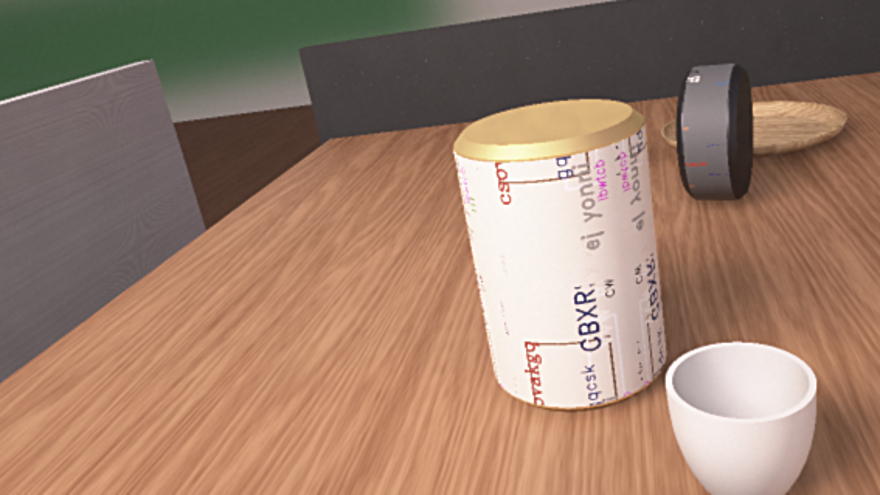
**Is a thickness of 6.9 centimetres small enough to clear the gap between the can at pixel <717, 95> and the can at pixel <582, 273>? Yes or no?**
yes

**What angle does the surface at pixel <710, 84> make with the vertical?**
about 59°

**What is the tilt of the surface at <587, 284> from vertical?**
about 0°

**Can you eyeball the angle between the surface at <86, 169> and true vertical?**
about 0°

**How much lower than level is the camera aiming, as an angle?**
about 21°

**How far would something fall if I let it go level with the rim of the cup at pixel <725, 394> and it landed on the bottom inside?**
about 3.0 centimetres

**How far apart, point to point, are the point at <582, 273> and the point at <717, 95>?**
about 21.7 centimetres

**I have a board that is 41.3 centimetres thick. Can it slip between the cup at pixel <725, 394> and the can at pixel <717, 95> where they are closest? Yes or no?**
no

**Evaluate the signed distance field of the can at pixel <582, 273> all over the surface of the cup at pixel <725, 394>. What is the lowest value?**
about 3.3 centimetres

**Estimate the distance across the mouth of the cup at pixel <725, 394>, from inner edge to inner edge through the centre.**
about 4.1 centimetres

